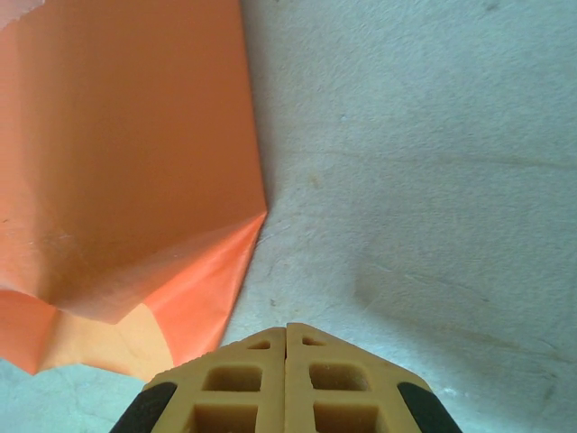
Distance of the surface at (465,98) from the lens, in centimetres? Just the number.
8.5
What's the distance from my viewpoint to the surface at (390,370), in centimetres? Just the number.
6.9
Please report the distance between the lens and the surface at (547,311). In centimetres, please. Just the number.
8.1
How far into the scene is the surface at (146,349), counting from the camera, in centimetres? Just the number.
16.4
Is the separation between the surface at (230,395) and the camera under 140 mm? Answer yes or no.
yes
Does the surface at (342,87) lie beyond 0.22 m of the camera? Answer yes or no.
no
